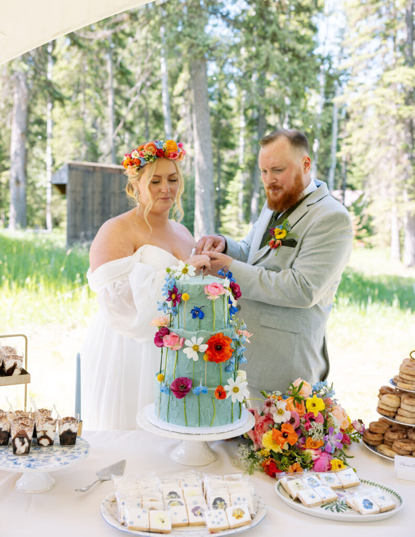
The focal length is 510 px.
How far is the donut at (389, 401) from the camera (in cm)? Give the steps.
Opposite edges: (380, 398), (400, 402)
True size ~ 8.4 cm
Size in pixels = sqrt((400 - 380)**2 + (402 - 398)**2) = 20 px
Distance from the camera = focal length * true size / size in pixels = 510 * 8.4 / 20 = 214.2 cm
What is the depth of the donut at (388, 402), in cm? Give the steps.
Opposite edges: (378, 402), (400, 402)
True size ~ 9.2 cm
Size in pixels = 400 - 378 = 22 px
Distance from the camera = focal length * true size / size in pixels = 510 * 9.2 / 22 = 213.3 cm
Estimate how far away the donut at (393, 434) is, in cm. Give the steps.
Opposite edges: (384, 435), (406, 433)
True size ~ 9.0 cm
Size in pixels = sqrt((406 - 384)**2 + (435 - 433)**2) = 22 px
Distance from the camera = focal length * true size / size in pixels = 510 * 9.0 / 22 = 208.6 cm
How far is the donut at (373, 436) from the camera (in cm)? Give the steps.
Opposite edges: (363, 434), (382, 441)
True size ~ 8.6 cm
Size in pixels = sqrt((382 - 363)**2 + (441 - 434)**2) = 20 px
Distance from the camera = focal length * true size / size in pixels = 510 * 8.6 / 20 = 219.3 cm
